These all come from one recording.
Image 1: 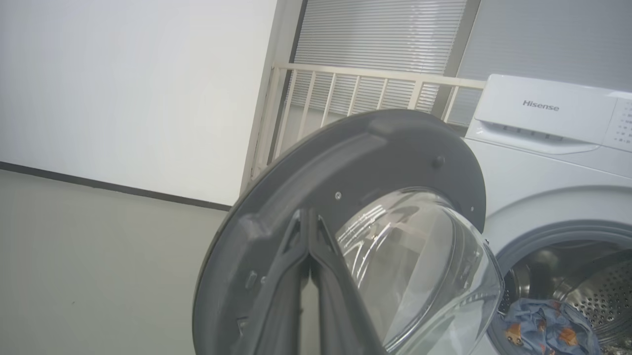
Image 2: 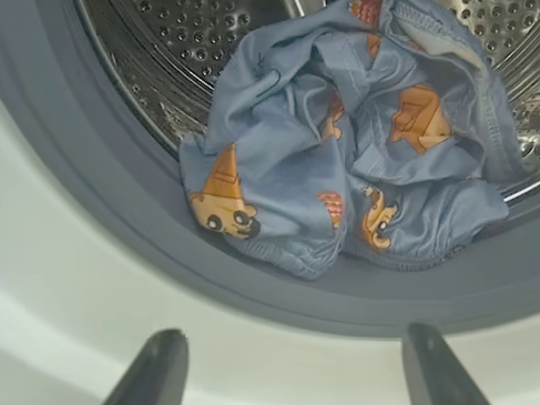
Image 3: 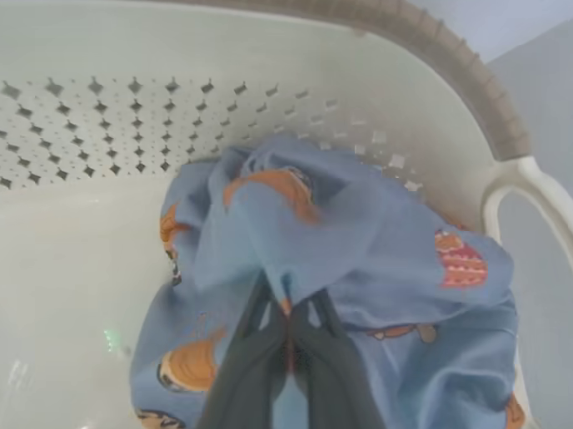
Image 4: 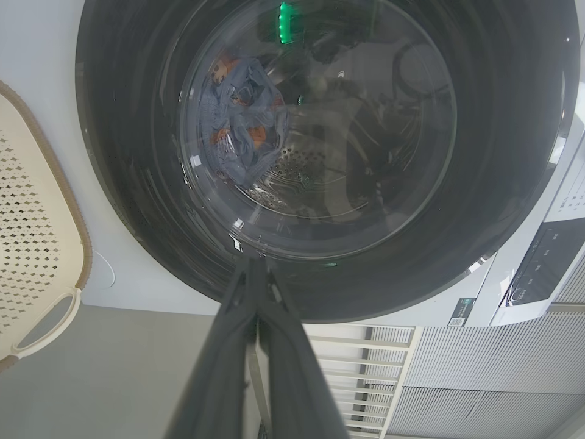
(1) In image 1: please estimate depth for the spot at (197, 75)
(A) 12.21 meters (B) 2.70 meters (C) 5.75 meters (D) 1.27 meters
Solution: D
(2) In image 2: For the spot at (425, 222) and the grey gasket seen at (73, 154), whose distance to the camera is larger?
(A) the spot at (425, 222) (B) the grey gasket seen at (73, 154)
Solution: A
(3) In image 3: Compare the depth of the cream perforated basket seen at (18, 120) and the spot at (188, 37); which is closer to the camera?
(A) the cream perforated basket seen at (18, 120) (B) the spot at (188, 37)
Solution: B
